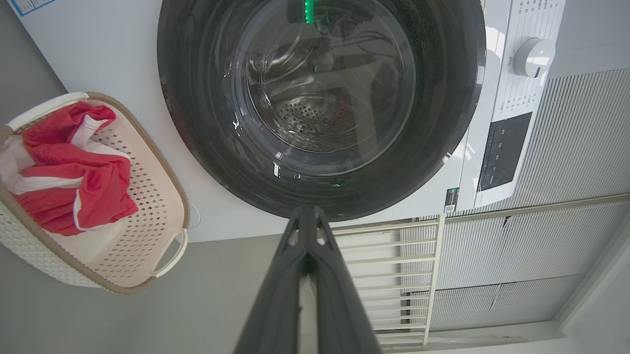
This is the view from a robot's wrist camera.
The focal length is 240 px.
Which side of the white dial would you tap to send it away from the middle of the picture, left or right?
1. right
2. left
2.
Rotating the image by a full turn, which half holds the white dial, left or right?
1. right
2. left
1.
